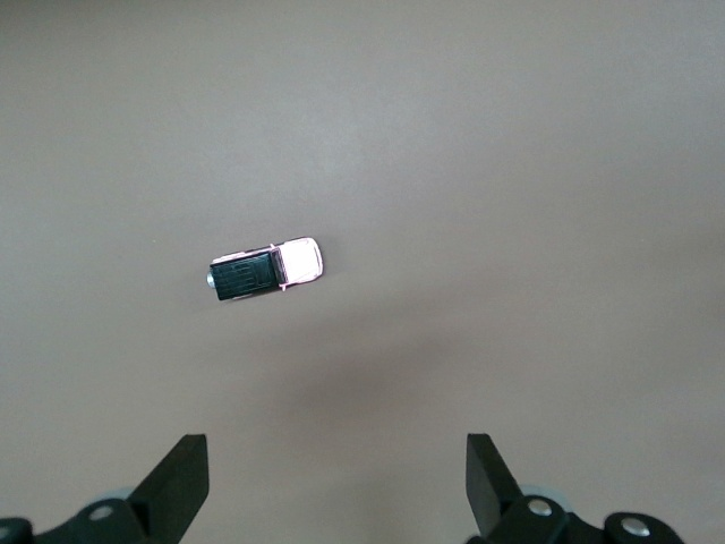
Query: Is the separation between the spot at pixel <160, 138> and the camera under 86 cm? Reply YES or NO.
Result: YES
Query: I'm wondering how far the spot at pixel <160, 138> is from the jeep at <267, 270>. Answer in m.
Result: 0.20
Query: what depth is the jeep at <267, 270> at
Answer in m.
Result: 0.50
